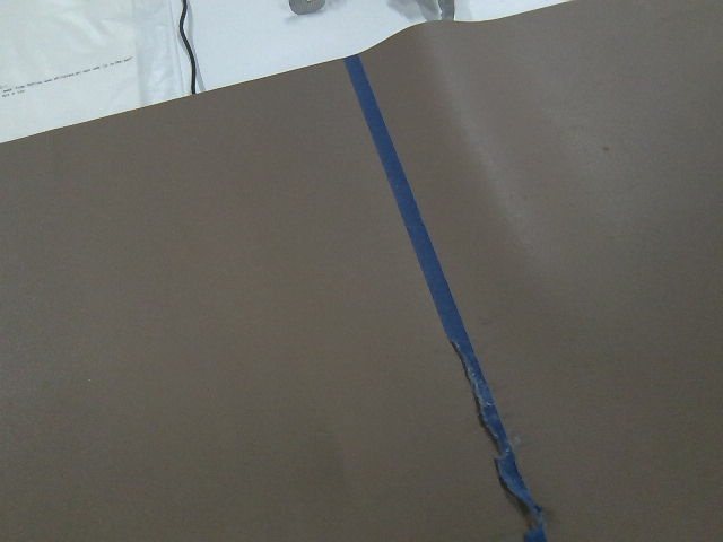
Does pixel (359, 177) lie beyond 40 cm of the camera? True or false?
false
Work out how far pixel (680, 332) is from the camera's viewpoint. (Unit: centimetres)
approximately 25.9 cm
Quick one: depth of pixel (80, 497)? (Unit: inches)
approximately 9.6 in
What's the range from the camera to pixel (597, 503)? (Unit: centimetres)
approximately 23.0 cm
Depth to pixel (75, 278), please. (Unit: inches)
approximately 11.4 in
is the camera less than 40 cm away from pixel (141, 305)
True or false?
true
